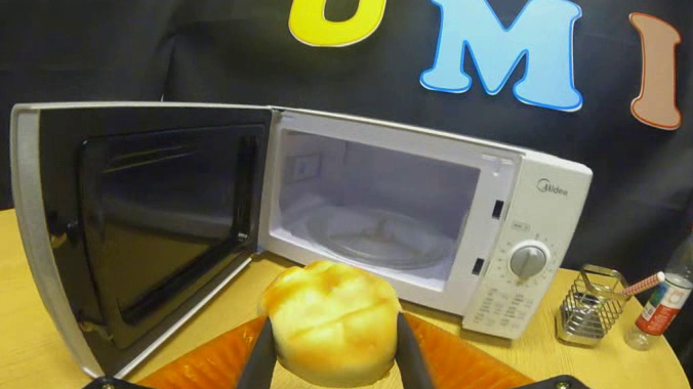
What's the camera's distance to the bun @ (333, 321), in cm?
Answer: 12.5 centimeters
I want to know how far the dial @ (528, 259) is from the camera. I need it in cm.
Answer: 30.4 centimeters
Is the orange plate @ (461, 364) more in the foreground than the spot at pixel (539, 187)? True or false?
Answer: true
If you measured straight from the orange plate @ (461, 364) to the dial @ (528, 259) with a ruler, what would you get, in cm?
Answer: 26.0 centimeters
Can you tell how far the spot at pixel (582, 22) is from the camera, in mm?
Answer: 482 millimeters
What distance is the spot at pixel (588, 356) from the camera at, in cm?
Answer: 29.9 centimeters
